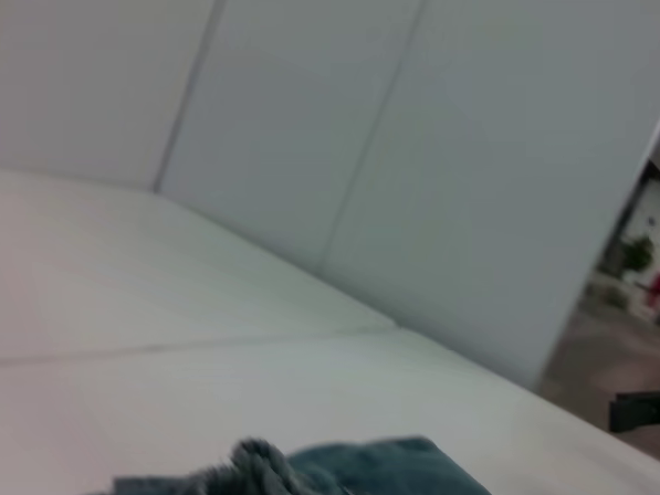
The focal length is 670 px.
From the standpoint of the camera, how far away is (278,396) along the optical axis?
0.555m

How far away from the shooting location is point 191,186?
1.164 m

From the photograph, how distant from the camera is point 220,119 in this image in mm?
1130

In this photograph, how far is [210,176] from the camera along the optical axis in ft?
3.761

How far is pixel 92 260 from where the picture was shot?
2.391 ft

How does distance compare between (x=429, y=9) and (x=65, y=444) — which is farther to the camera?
(x=429, y=9)

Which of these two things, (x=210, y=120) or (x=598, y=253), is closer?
(x=598, y=253)

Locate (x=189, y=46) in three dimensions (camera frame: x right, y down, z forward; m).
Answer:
(-0.222, -0.318, 1.069)

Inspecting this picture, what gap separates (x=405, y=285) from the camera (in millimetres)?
977

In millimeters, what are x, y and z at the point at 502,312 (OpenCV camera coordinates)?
(232, 87, 911)

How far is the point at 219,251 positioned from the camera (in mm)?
968

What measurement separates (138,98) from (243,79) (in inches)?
6.78

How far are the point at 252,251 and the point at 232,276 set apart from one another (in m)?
0.187

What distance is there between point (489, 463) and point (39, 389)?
36.6 centimetres

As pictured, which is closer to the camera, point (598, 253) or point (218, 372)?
point (218, 372)

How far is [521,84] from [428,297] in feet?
1.031

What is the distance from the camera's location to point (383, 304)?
3.257ft
